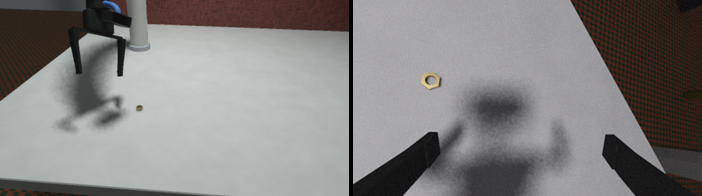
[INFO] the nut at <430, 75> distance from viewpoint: 18.4 centimeters.
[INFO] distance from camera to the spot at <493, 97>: 21.7 centimeters.
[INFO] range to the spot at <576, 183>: 25.4 centimeters.
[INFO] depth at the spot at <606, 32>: 146.1 centimeters.
